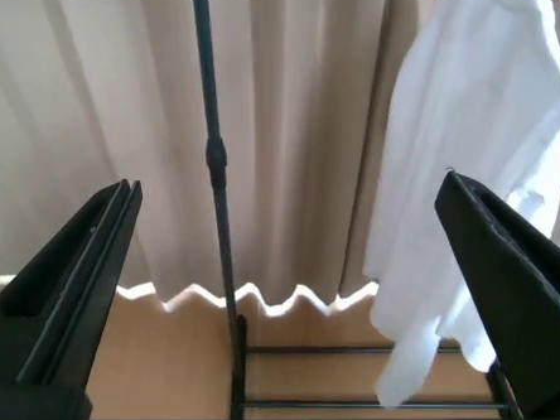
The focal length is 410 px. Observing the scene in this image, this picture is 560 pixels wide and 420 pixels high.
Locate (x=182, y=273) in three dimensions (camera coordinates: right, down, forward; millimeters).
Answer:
(-331, 211, 1365)

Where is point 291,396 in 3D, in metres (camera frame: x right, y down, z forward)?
(0.033, 0.540, 1.189)

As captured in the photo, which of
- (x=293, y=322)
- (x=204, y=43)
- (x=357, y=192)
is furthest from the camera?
(x=293, y=322)

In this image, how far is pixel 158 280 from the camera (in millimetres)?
1372

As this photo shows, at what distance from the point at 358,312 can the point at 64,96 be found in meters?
1.093

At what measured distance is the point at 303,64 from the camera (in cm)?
84.2

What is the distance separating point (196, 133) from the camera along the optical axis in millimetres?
968

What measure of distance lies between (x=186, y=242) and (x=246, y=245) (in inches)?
7.59

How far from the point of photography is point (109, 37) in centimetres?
81.2

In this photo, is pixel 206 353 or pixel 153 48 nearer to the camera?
pixel 153 48

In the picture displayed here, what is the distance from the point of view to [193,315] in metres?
1.389

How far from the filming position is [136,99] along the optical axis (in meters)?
0.908

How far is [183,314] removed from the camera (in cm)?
139.3

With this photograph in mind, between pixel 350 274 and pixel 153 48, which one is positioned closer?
pixel 153 48

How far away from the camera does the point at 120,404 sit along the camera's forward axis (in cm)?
114.7

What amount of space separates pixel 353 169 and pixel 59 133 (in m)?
0.716

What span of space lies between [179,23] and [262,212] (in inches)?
20.24

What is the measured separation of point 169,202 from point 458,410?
0.999 metres

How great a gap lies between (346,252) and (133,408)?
761 millimetres

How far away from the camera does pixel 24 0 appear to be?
759mm

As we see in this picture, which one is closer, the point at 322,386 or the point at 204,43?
the point at 204,43

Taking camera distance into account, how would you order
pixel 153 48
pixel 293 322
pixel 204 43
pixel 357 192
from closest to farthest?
pixel 204 43 → pixel 153 48 → pixel 357 192 → pixel 293 322

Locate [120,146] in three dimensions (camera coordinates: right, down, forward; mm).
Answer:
(-396, -157, 993)
